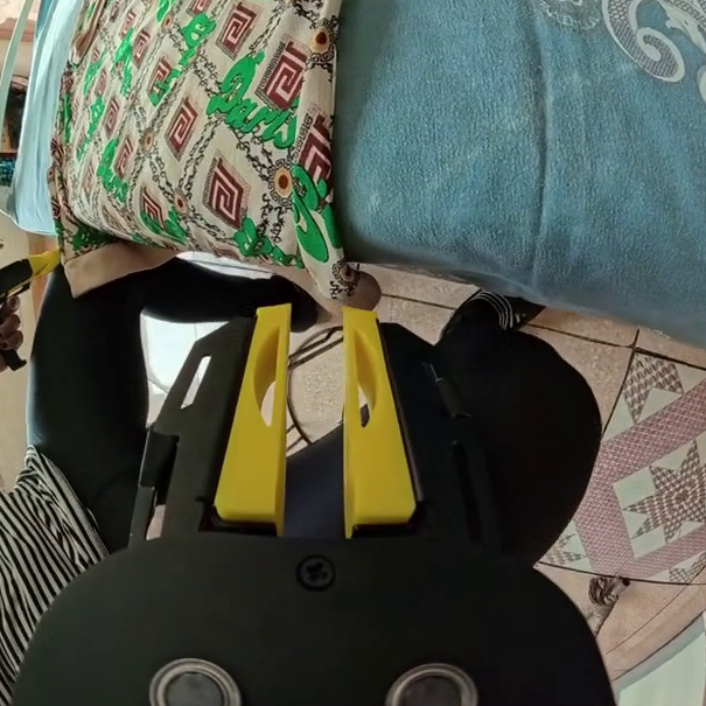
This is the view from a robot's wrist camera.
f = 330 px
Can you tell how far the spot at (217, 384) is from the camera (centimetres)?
approximately 8.3 cm
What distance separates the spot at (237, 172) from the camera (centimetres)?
approximately 17.4 cm
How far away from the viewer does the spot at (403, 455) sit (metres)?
approximately 0.074 m
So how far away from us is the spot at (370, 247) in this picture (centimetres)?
approximately 17.9 cm
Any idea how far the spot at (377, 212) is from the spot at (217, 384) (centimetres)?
approximately 11.5 cm
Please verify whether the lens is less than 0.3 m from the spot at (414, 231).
yes
